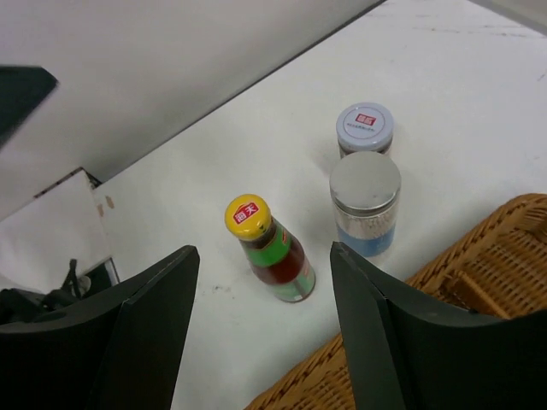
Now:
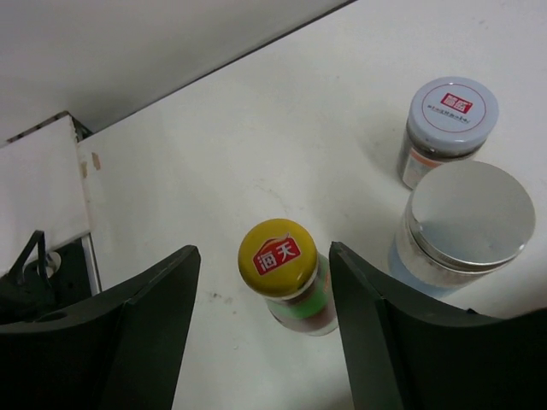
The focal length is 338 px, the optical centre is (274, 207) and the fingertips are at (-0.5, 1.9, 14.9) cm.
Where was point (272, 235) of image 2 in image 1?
[242, 203]
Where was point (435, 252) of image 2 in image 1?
[348, 208]
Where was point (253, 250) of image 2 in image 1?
[232, 212]
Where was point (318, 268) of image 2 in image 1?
[272, 222]
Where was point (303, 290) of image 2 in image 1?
[263, 235]
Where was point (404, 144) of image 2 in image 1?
[339, 153]
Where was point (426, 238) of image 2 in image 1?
[342, 201]
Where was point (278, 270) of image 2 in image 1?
[247, 220]
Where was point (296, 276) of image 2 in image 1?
[256, 223]
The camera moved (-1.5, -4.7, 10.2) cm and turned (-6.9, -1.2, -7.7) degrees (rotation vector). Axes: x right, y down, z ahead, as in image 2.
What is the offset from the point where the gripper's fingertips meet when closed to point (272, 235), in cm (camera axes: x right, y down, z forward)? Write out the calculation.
Match in image 1: (242, 203)
Lens distortion: small
With the camera's turn undone = (242, 203) rotated by (6.9, 1.2, 7.7) degrees = (252, 158)
Disparity in y = 158 - 235 = -77 px
Pixels from centre = 158 - 207 = -49 px
Depth = (focal length * move down - pixels from centre * move ahead) / disparity = (338 * (-4.7) - (-49) * 10.2) / (-77) = (-1588.6 - (-499.8)) / (-77) = -1088.8 / (-77) = 14.1 cm
Right of the camera = (x - centre x) * depth / focal length = (272 - 274) * 14.1 / 338 = -0.1 cm
Down from the camera = (y - centre y) * depth / focal length = (235 - 207) * 14.1 / 338 = 1.2 cm
From the fingertips = (right, down, depth) - fingertips = (-0.1, 1.2, 14.1) - (-0.5, 1.9, 14.9) = (0.4, -0.7, -0.8) cm
Would the fingertips close on that exact spot? maybe
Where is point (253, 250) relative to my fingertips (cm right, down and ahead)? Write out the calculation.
Match in image 1: (232, 212)
Lens distortion: small
With the camera's turn undone = (232, 212) rotated by (6.9, 1.2, 7.7) degrees = (241, 166)
Disparity in y = 166 - 250 = -84 px
Pixels from centre = 166 - 207 = -41 px
Depth = (focal length * move down - pixels from centre * move ahead) / disparity = (338 * (-4.7) - (-41) * 10.2) / (-84) = (-1588.6 - (-418.2)) / (-84) = -1170.4 / (-84) = 13.9 cm
Right of the camera = (x - centre x) * depth / focal length = (253 - 274) * 13.9 / 338 = -0.9 cm
Down from the camera = (y - centre y) * depth / focal length = (250 - 207) * 13.9 / 338 = 1.8 cm
From the fingertips = (right, down, depth) - fingertips = (-0.9, 1.8, 13.9) - (-0.5, 1.9, 14.9) = (-0.4, -0.1, -1.0) cm
Would the fingertips close on that exact spot? yes
